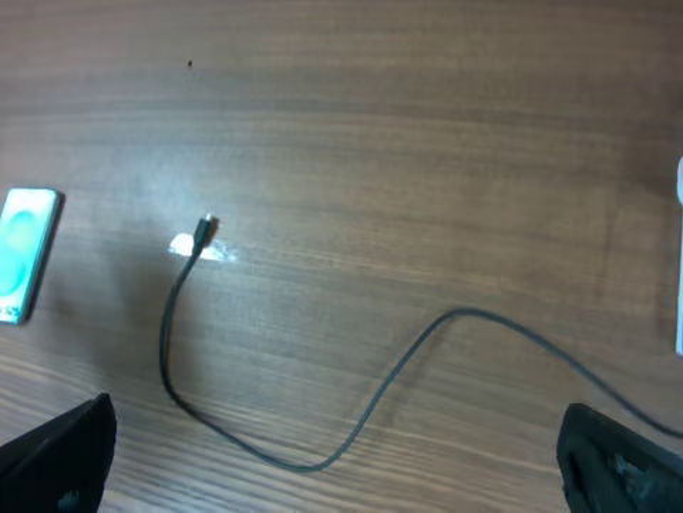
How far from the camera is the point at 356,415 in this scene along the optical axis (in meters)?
0.37

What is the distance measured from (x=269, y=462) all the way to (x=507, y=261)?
0.25m

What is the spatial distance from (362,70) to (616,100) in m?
0.23

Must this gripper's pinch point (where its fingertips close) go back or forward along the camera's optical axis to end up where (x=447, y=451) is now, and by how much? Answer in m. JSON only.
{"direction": "forward", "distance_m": 0.250}

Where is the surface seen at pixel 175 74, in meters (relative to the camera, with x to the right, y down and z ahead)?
(-0.182, -0.199, 0.503)

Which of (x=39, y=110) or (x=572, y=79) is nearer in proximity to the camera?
(x=572, y=79)

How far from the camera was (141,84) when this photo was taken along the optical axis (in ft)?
1.67

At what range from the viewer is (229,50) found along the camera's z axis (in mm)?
495

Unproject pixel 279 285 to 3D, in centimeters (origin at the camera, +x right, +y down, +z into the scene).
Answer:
(-5.5, 2.6, 40.9)

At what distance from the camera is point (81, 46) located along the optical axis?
1.800 feet

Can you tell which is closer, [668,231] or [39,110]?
[668,231]

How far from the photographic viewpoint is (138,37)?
0.53m

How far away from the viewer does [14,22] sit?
589 mm

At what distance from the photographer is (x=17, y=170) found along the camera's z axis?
1.697 ft

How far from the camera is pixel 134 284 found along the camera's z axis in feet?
1.45

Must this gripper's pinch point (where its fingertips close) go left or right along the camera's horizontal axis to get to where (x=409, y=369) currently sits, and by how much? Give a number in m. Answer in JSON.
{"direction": "right", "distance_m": 0.055}

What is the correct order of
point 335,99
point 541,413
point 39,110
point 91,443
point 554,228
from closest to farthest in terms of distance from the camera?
point 91,443 → point 541,413 → point 554,228 → point 335,99 → point 39,110

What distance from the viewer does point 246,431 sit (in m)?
0.38

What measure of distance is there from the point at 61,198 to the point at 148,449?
0.28 m

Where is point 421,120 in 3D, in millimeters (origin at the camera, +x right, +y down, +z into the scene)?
(74, -124, 422)

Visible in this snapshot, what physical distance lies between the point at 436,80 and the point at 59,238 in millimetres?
414

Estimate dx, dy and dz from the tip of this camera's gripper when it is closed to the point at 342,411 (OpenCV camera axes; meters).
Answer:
(0.002, 0.089, 0.274)

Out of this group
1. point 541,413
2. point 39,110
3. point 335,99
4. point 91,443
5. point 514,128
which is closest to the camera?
point 91,443

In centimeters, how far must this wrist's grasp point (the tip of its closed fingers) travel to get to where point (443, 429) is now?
28.3

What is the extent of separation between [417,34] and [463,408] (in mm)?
345

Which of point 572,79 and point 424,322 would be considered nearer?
point 424,322

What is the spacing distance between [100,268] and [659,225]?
0.50 meters
